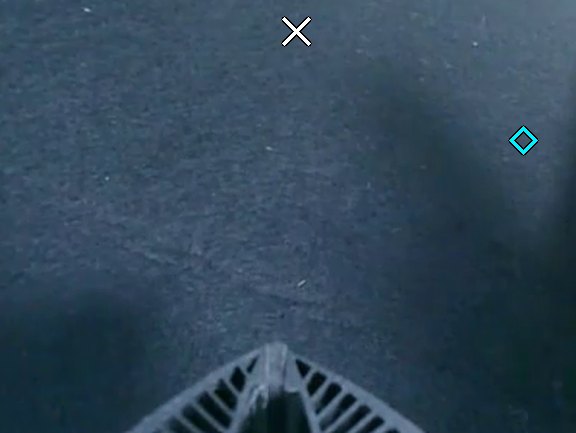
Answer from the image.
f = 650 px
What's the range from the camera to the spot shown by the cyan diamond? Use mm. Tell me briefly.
Roughly 266 millimetres from the viewpoint.
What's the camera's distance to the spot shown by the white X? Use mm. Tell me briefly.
284 millimetres.
